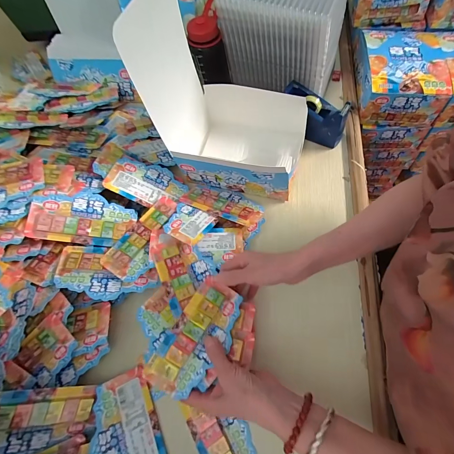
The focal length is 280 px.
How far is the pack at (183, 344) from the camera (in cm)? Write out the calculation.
Edge pixels: (228, 288), (171, 395)
Physical size ≈ 16.3 cm
Size in the image = √((228 − 171)² + (395 − 288)²) = 121 px
Distance from the camera = focal length × physical size / size in the image = 280 × 16.3 / 121 = 37.7 cm
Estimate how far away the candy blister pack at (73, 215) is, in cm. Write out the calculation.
Edge pixels: (28, 210), (136, 221)
Physical size ≈ 17.1 cm
Size in the image = √((136 − 28)² + (221 − 210)²) = 109 px
Distance from the camera = focal length × physical size / size in the image = 280 × 17.1 / 109 = 43.9 cm
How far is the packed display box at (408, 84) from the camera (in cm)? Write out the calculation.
Edge pixels: (355, 77), (450, 78)
Physical size ≈ 20.6 cm
Size in the image = √((450 − 355)² + (78 − 77)²) = 95 px
Distance from the camera = focal length × physical size / size in the image = 280 × 20.6 / 95 = 60.7 cm
